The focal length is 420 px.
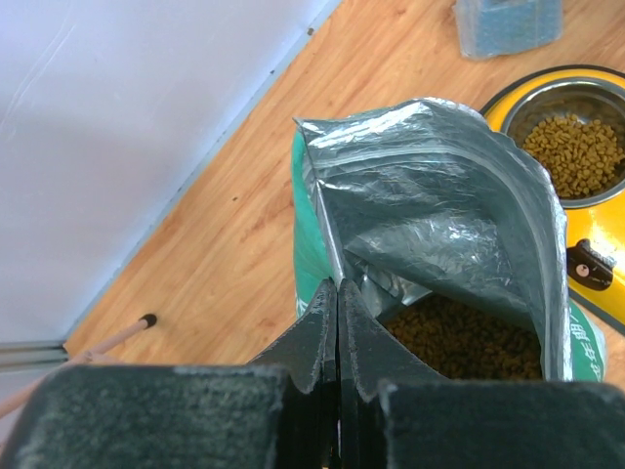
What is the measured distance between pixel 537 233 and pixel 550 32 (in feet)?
1.357

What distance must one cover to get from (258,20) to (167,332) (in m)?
0.448

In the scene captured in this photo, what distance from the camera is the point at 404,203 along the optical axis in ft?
0.653

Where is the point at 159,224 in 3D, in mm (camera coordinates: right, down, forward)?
(-232, -15, 663)

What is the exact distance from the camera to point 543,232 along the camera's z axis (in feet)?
0.468

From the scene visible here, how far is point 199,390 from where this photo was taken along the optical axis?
0.111 feet

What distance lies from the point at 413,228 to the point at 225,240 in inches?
17.00

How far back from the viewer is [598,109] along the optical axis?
1.338 ft

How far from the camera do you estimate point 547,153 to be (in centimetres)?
42.5

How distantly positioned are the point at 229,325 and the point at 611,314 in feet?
1.451

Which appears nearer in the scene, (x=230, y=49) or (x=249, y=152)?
(x=230, y=49)

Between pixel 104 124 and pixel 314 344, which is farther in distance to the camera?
pixel 104 124

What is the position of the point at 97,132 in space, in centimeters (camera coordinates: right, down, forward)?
(-25.8, -12.3, 52.7)

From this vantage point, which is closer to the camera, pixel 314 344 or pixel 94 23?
pixel 314 344

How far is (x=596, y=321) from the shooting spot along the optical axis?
394 millimetres

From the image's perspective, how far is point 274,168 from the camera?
589mm

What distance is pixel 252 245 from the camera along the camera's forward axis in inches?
22.91

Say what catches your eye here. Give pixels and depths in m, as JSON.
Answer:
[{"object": "bag", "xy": [429, 215], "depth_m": 0.201}]
